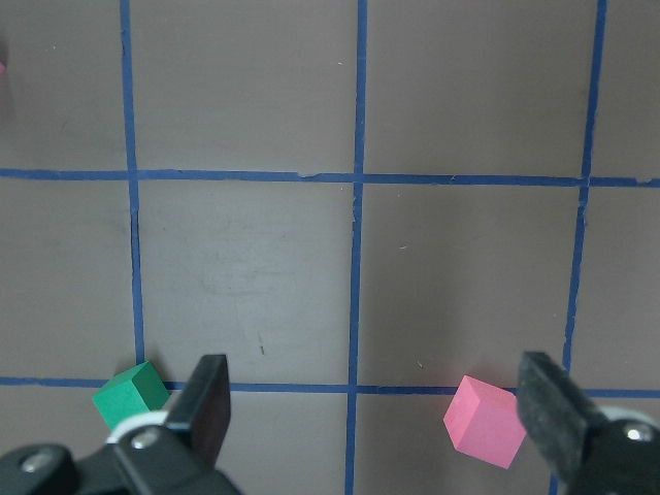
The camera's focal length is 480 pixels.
Prompt: Say how far the spot at [99, 426] is from the spot at [155, 383]. [centimeters]
Response: 10 cm

Prompt: The spot at [550, 455] is how far from the camera in centimeters?
Response: 12 cm

Prompt: how about the spot at [599, 145], is it farther than 20 cm from the camera
Response: yes

Prompt: In three-dimensional space, how far apart are the spot at [599, 145] and the spot at [550, 455] in centimeters?
Response: 46 cm

Prompt: How far into the scene is the spot at [155, 383], counting from the camera in centimeters?
Response: 53 cm

Prompt: what depth is the spot at [334, 149] at
[centimeters]
Response: 50 cm

